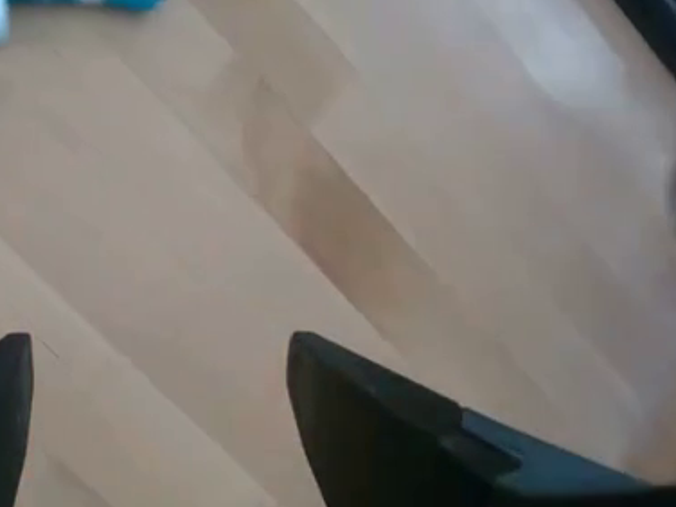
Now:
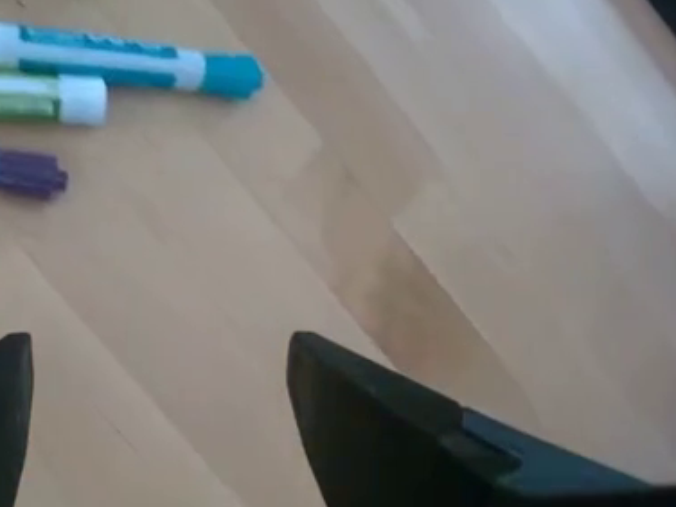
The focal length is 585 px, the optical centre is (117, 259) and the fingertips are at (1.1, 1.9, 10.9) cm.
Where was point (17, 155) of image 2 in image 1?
out of view
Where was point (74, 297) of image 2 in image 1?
out of view
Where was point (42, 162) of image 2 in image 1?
out of view
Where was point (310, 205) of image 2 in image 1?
[225, 115]
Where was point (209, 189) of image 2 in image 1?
[121, 101]
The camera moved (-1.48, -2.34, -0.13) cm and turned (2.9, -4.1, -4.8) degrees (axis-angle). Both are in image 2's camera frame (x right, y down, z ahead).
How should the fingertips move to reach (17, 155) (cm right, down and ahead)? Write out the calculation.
In image 1: out of view, so can't triangulate
Depth by eye ≈ 22.5 cm
Right of the camera = (x - centre x) * depth / focal length = (17 - 117) * 22.5 / 585 = -3.8 cm
Down from the camera = (y - centre y) * depth / focal length = (155 - 259) * 22.5 / 585 = -4.0 cm
Offset = (right, down, depth) - fingertips = (-3.8, -4.0, 22.5) - (1.1, 1.9, 10.9) = (-4.9, -5.9, 11.6) cm
Would the fingertips close on that exact spot? no
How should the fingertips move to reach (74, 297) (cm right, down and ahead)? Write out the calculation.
In image 1: out of view, so can't triangulate
Depth by eye ≈ 23.5 cm
Right of the camera = (x - centre x) * depth / focal length = (74 - 117) * 23.5 / 585 = -1.7 cm
Down from the camera = (y - centre y) * depth / focal length = (297 - 259) * 23.5 / 585 = 1.5 cm
Offset = (right, down, depth) - fingertips = (-1.7, 1.5, 23.5) - (1.1, 1.9, 10.9) = (-2.8, -0.4, 12.6) cm
Would the fingertips close on that exact spot? no
